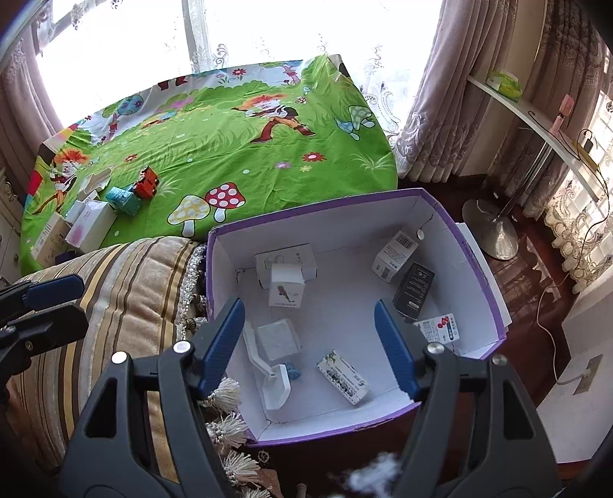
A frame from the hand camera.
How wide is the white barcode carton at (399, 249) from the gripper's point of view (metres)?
0.039 m

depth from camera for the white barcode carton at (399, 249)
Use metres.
0.339 m

